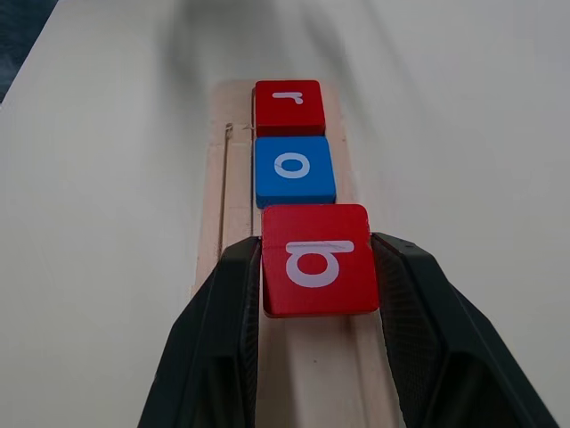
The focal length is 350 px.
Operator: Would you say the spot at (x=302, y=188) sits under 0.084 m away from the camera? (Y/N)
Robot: N
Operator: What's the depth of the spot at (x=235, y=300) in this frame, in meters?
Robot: ~0.069 m
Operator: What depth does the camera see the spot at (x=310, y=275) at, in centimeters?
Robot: ~9.6 cm
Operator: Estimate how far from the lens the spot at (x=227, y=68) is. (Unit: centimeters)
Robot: ~19.3 cm
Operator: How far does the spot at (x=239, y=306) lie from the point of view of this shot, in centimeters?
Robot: ~6.8 cm
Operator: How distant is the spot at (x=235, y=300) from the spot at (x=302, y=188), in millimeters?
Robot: ~69 mm
